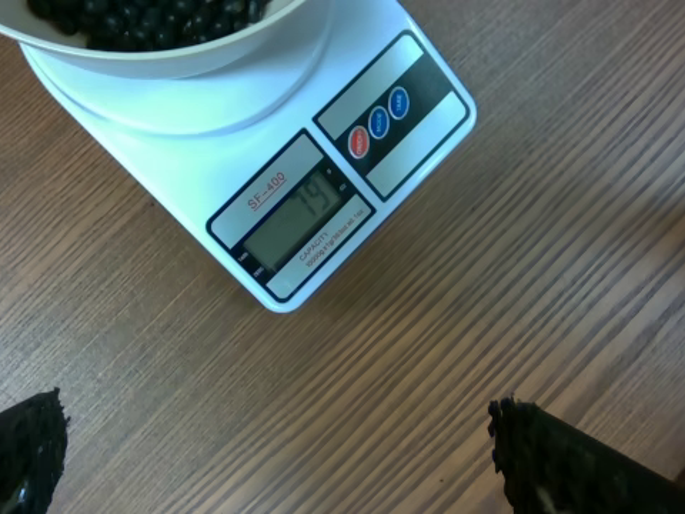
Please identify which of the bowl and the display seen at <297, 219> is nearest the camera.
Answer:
bowl
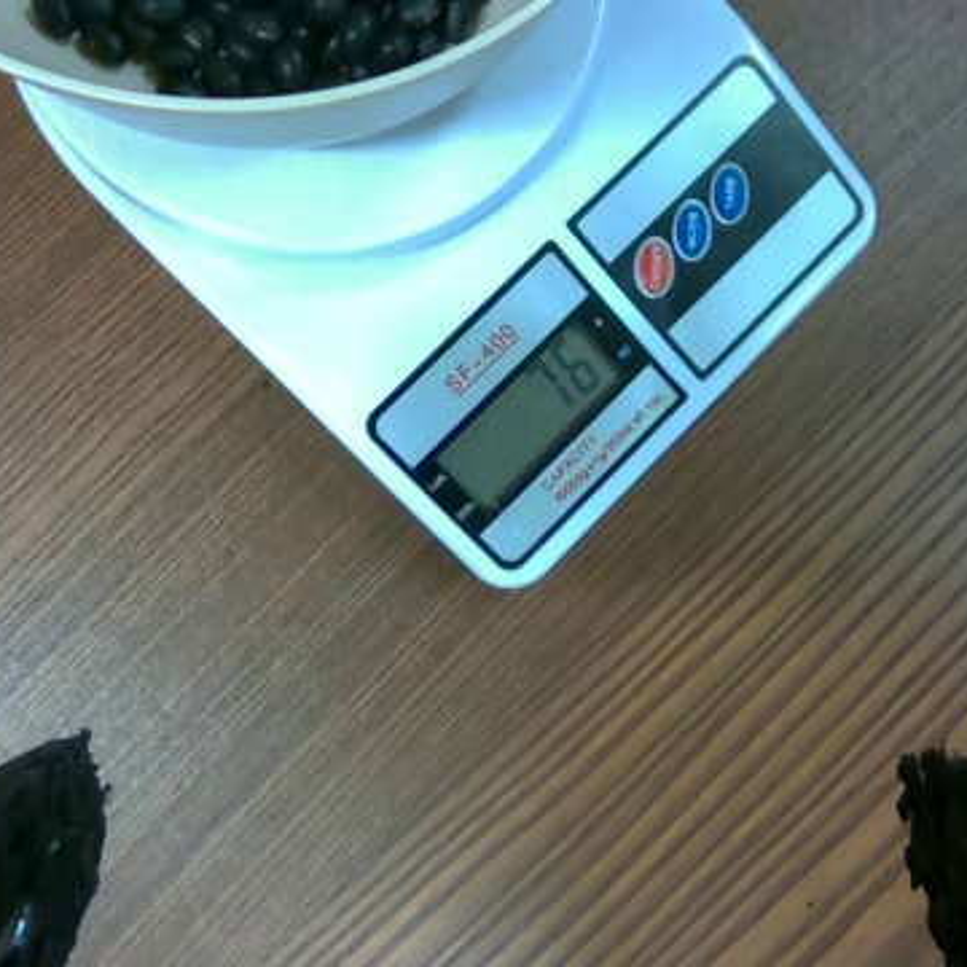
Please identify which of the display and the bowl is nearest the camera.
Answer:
bowl
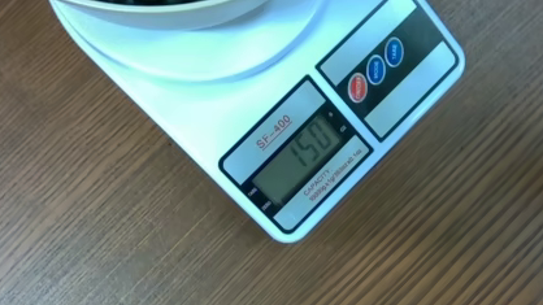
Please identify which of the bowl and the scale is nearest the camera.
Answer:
bowl
